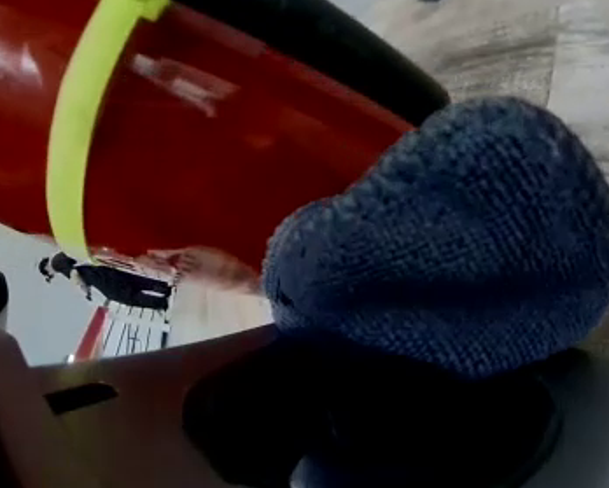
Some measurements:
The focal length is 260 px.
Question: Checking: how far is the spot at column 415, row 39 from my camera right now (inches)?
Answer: 7.6 in.

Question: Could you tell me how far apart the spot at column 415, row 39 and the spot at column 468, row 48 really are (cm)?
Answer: 8.6 cm.

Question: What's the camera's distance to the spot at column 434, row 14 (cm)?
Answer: 16.9 cm.

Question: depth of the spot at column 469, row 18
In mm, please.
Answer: 130 mm.

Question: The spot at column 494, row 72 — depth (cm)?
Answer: 11.2 cm.

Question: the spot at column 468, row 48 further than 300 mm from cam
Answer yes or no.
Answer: No.

